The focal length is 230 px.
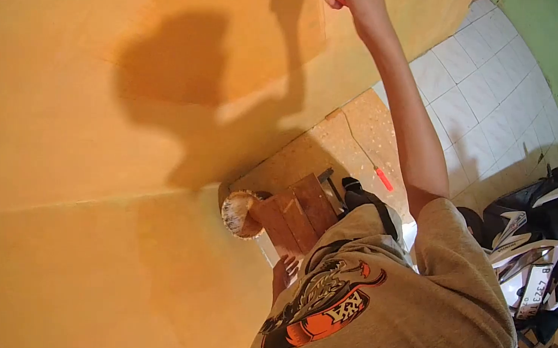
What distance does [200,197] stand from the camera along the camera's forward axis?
131.3 centimetres

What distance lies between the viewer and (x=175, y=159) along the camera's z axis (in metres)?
0.862

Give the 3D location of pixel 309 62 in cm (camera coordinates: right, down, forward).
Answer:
(10.9, -37.8, 72.6)

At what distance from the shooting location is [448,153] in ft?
3.841

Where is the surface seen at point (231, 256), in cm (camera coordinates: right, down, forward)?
(-24.2, 43.7, 115.3)

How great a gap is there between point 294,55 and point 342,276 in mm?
588

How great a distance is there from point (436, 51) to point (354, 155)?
972 millimetres

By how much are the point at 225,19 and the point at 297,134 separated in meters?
1.105

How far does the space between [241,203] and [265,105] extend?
82.0cm

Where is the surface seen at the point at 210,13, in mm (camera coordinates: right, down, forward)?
(-118, -292, 335)

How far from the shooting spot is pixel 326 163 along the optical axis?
143.6 centimetres

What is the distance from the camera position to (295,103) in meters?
1.016

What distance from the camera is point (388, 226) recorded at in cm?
46.5

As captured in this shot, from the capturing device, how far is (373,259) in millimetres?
332

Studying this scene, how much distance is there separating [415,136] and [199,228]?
103.7cm

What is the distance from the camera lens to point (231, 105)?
71.7cm

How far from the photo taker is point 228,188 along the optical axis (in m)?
1.683
